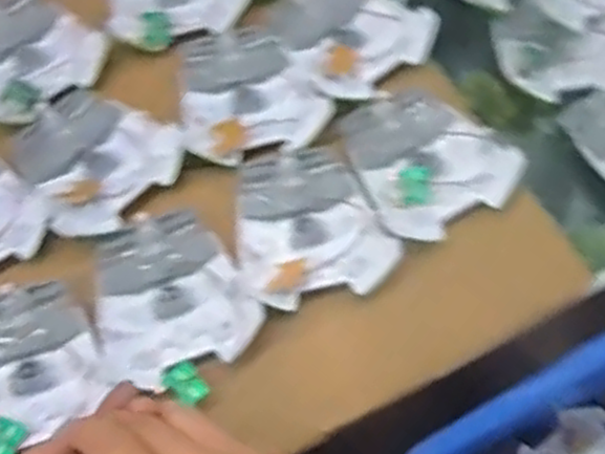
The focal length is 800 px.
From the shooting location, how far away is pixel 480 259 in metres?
0.524

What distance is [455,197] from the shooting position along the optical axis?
0.535 m

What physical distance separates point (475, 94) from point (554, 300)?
169mm

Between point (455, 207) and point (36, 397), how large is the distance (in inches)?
11.47

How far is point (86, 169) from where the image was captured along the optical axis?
552mm

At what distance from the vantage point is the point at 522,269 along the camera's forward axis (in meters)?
0.516

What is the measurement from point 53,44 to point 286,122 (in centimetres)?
18.6

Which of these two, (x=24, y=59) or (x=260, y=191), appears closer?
(x=260, y=191)

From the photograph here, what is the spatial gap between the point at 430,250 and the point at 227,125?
16.2 cm

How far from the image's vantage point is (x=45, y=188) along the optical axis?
542 millimetres

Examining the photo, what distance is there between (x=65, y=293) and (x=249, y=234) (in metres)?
0.122

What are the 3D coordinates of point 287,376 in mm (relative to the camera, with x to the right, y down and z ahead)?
(-9, 93, 502)

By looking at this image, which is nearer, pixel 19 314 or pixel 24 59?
pixel 19 314

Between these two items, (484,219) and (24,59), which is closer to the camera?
(484,219)

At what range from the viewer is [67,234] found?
1.708 ft

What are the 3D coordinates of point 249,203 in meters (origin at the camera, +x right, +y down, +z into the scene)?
(-0.035, -0.015, 0.530)

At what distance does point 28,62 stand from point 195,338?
250mm

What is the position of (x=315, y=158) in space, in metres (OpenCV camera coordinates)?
(0.009, -0.047, 0.549)

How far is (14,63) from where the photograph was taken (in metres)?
0.592

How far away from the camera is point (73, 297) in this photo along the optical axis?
51.3 cm

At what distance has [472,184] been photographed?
537 millimetres
